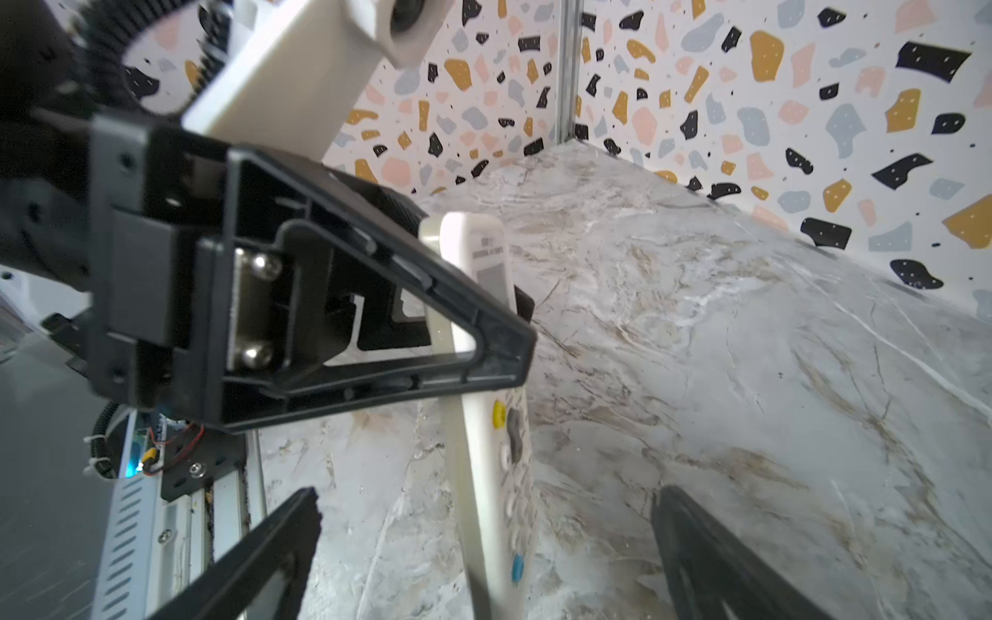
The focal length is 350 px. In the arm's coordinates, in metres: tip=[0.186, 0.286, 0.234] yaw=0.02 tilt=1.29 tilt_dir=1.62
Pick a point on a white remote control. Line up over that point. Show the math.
White remote control: at (483, 418)
Where the gripper would land: (488, 523)
Offset right in the image ≈ 0.001 m
Offset up in the image ≈ 0.018 m
Image right, in the arm's axes = (cos(yaw), sin(yaw)) = (cos(0.02), sin(0.02)) = (1.000, 0.020)
Image up, in the arm's axes = (-sin(yaw), cos(yaw)) = (-0.020, 1.000)
Move = offset right · image right + offset up · image up = 0.001 · (1.000, 0.020) + 0.018 · (-0.020, 1.000) = (0.001, 0.018) m
Target = tip + move = (0.186, 0.286) + (0.001, 0.018) = (0.187, 0.304) m
Distance to move = √(0.001² + 0.018²) = 0.018 m
Already lined up (within 0.02 m)? 0.018 < 0.02, so yes
